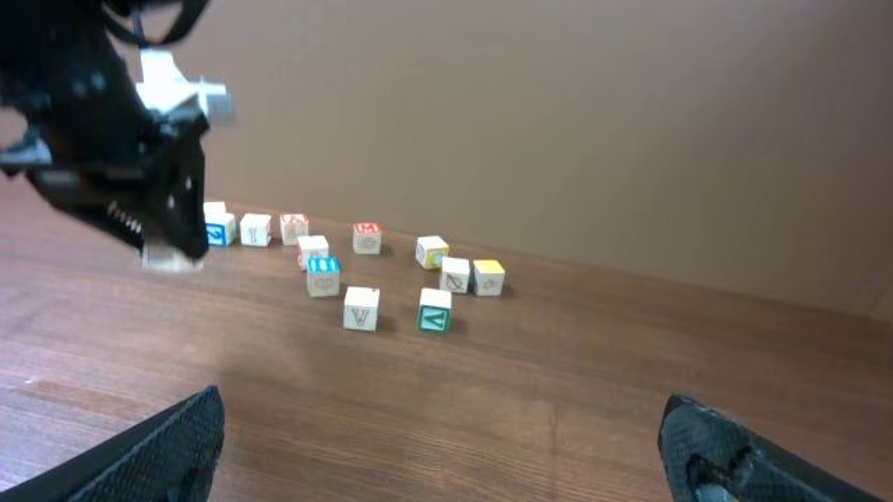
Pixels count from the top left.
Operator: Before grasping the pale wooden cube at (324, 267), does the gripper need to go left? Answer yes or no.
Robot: yes
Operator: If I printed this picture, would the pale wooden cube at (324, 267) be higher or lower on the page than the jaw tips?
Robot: higher
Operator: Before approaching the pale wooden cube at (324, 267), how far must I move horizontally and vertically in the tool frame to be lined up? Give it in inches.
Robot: 4.9 in left / 5.5 in down
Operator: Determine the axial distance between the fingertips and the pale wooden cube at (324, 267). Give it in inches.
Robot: roughly 13.6 in
